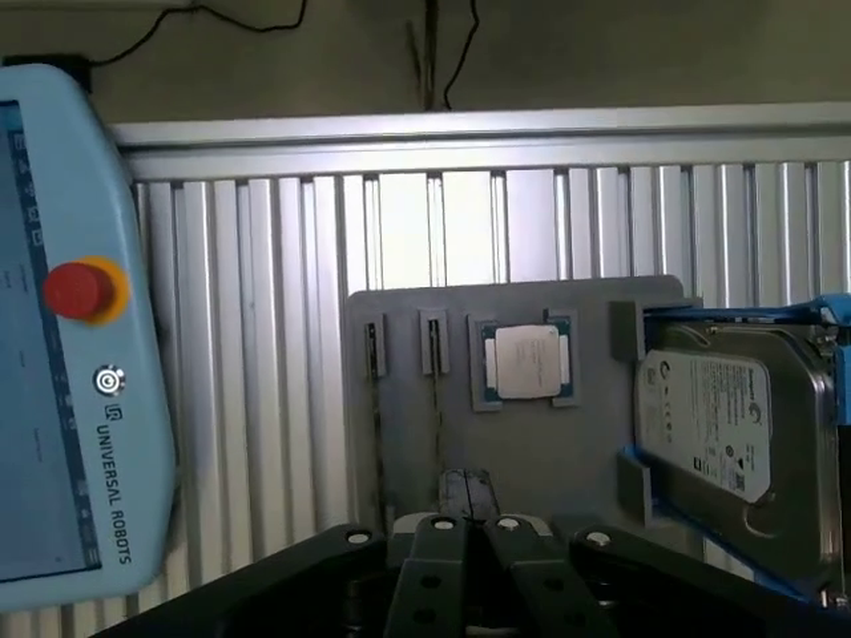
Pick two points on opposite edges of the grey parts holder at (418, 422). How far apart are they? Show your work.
Real size: about 17.4 cm
Opposite edges: (349, 401), (632, 401)
Apparent size = 632 - 349 = 283 px
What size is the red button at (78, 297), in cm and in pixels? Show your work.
Real size: about 2.9 cm
Opposite edges: (78, 262), (78, 319)
Apparent size = 319 - 262 = 57 px
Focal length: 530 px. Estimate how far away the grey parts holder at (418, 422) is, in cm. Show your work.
Distance from the camera = focal length * real size / apparent size = 530 * 17.4 / 283 = 32.6 cm
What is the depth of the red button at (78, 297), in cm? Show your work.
Distance from the camera = focal length * real size / apparent size = 530 * 2.9 / 57 = 27.0 cm
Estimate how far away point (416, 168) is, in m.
0.325
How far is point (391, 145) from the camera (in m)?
0.331
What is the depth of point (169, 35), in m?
1.154
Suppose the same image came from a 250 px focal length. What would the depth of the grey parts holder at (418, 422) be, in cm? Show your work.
Distance from the camera = focal length * real size / apparent size = 250 * 17.4 / 283 = 15.4 cm
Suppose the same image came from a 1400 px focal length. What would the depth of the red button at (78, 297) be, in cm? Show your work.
Distance from the camera = focal length * real size / apparent size = 1400 * 2.9 / 57 = 71.2 cm
